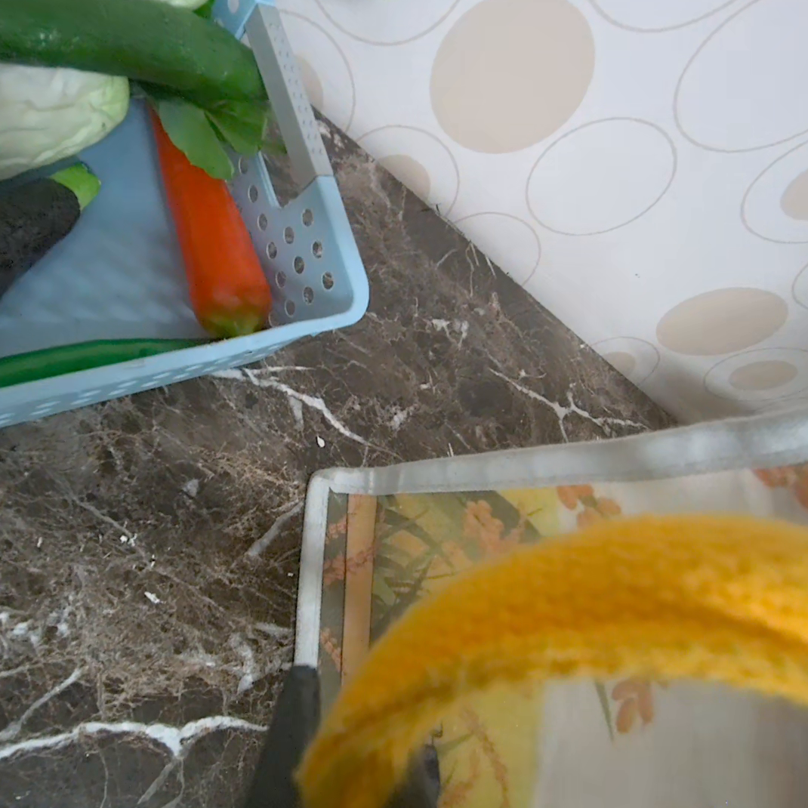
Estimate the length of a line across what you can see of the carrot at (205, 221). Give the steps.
Real size ≈ 3.2 cm
Opposite edges: (176, 228), (240, 213)
Size in the image = √((240 − 176)² + (228 − 213)²) = 66 px
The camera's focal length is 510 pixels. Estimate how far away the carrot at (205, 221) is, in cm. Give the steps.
Distance from the camera = focal length × real size / size in the image = 510 × 3.2 / 66 = 24.7 cm
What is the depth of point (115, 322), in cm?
23.8
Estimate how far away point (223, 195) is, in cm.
25.4
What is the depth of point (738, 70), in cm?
31.3
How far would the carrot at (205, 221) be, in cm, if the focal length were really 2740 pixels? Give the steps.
Distance from the camera = focal length × real size / size in the image = 2740 × 3.2 / 66 = 132.8 cm
